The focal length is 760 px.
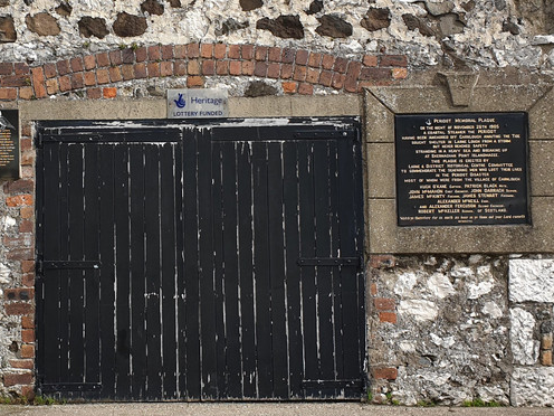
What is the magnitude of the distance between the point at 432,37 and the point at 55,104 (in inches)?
112

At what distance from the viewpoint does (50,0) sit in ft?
17.6

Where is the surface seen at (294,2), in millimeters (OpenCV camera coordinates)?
(125, -1522, 5635)

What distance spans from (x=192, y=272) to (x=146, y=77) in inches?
57.7

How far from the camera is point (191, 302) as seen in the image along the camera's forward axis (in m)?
5.57

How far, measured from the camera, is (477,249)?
5.82m

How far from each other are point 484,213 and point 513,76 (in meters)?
1.03

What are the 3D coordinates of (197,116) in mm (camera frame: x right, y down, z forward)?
(-584, -667, 5514)

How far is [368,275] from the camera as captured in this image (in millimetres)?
5746

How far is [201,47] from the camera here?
5.50 meters

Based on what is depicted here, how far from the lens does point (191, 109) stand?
5496 millimetres

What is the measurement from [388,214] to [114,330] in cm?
216

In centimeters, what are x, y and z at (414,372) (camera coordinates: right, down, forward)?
(97, 118, 584)

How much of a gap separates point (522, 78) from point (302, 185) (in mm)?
1811

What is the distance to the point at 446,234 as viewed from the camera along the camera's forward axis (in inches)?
227

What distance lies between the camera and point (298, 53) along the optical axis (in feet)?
18.4

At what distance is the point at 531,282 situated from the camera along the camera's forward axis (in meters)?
5.92

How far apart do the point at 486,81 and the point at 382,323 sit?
194 centimetres
